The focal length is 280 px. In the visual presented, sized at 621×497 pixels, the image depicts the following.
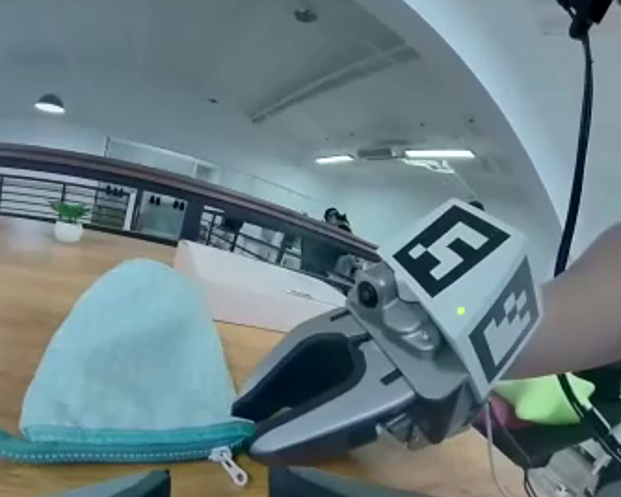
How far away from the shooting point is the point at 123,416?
0.11 metres

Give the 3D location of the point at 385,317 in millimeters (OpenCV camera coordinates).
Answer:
(46, 39, 172)

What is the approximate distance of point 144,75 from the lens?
4722mm

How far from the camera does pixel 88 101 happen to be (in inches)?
177.79

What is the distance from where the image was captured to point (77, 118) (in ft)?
15.03

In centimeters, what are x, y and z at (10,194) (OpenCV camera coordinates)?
(-589.9, -167.9, 389.0)

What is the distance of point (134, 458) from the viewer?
9.5 centimetres

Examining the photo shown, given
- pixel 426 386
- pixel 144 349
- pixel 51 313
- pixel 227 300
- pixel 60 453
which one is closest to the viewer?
pixel 60 453

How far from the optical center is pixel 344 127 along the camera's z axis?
580.1 centimetres

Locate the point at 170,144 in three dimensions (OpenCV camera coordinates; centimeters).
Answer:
(-288.3, -245.5, 580.5)

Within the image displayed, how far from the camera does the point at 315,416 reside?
0.14 metres

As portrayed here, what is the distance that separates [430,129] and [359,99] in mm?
1194

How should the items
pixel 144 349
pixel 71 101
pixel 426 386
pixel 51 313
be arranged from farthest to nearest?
pixel 71 101, pixel 51 313, pixel 144 349, pixel 426 386

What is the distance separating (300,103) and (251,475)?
574.6cm

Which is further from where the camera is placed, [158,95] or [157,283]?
[158,95]

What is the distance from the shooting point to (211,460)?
123 mm

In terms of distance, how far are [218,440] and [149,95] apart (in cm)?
662.9

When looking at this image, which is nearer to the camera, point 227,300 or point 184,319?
point 184,319

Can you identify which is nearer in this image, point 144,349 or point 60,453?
point 60,453

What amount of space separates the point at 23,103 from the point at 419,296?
7.23m

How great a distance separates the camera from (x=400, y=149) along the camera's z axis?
5019 mm

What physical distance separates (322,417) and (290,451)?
2.6 centimetres

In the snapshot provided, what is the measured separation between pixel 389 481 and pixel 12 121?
293.15 inches
